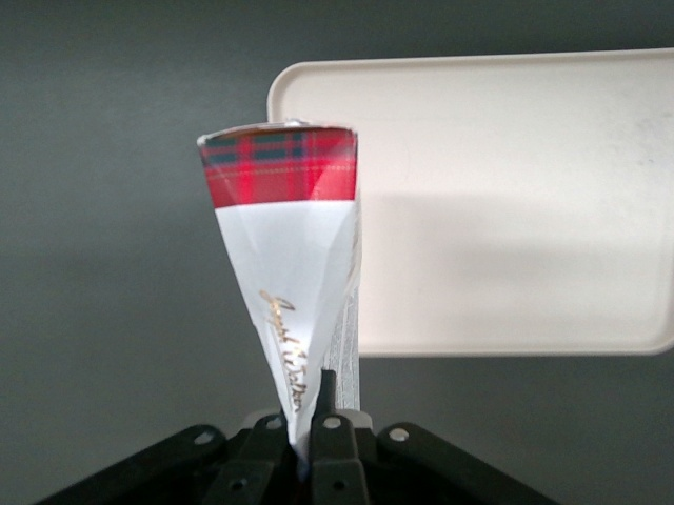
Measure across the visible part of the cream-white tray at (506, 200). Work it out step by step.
Physical span ≈ 26.7 cm
Edges: (470, 57), (473, 354)
Span in the image = sqrt((473 - 470)^2 + (354 - 57)^2) = 297 px
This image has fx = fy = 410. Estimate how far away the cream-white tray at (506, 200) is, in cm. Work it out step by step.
Depth = focal length * physical span / span in the image = 410 * 26.7 / 297 = 36.9 cm
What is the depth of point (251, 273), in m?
0.122
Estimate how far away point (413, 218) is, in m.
0.370
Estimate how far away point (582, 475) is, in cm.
40.9
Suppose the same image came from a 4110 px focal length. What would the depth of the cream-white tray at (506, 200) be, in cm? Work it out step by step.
Depth = focal length * physical span / span in the image = 4110 * 26.7 / 297 = 369.5 cm
